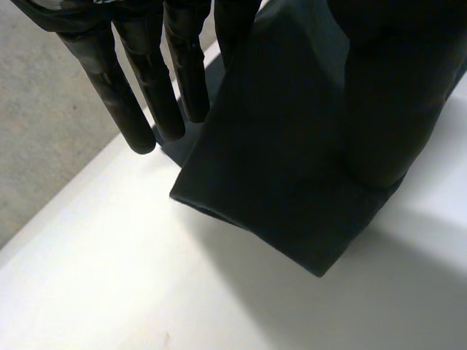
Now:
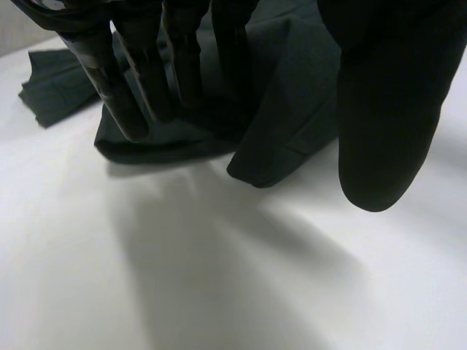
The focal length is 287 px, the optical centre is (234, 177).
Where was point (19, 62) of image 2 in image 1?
[122, 145]
